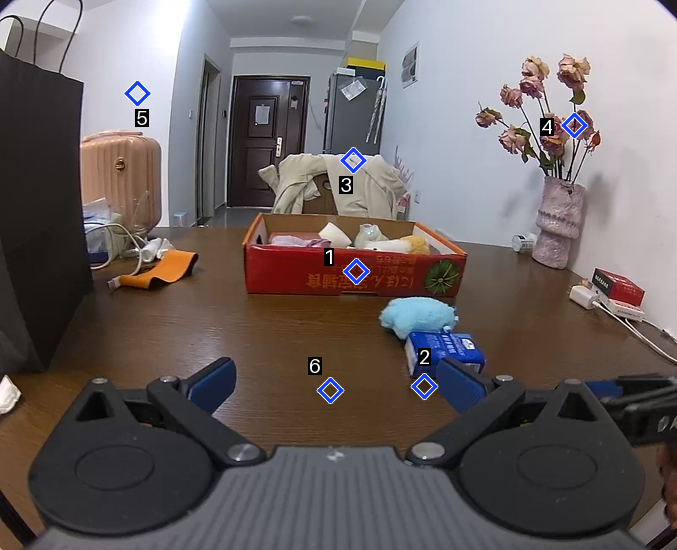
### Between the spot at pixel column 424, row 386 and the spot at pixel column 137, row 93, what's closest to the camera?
spot at pixel column 424, row 386

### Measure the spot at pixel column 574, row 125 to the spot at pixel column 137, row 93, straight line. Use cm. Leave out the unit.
310.1

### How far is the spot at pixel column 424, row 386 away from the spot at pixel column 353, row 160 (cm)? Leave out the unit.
112.8

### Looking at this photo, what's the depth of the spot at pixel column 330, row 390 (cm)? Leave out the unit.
27.1

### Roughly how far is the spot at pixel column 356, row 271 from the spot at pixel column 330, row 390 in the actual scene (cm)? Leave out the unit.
19.8

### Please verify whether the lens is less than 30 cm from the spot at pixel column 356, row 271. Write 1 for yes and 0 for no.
0

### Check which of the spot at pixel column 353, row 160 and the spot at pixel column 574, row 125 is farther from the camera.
spot at pixel column 353, row 160

